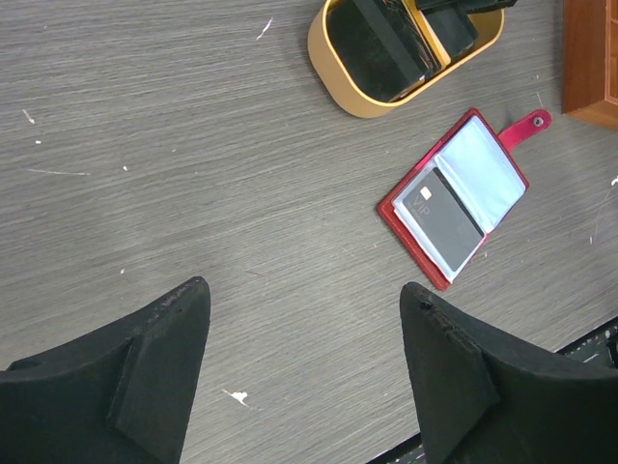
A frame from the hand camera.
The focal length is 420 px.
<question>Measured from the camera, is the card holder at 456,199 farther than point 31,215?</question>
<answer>yes</answer>
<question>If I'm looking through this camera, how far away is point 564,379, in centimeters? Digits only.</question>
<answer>5.3</answer>
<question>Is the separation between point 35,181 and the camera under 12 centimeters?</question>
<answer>no</answer>
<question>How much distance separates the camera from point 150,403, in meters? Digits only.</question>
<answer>0.093</answer>
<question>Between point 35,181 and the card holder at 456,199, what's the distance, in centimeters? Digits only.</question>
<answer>34.0</answer>
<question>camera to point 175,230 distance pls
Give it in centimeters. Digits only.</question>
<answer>30.7</answer>
